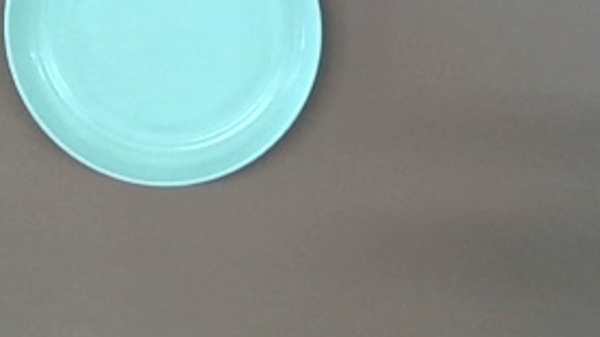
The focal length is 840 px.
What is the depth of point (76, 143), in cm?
54.6
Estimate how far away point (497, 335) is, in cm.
58.6
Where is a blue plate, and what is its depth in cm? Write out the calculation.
Position in the image: (160, 9)
Endpoints: (5, 29), (320, 29)
Size in pixels = 320 - 5 = 315 px
Actual size ≈ 19.7 cm
Distance = focal length · actual size / size in pixels = 840 · 19.7 / 315 = 52.5 cm
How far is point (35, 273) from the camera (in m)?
0.587
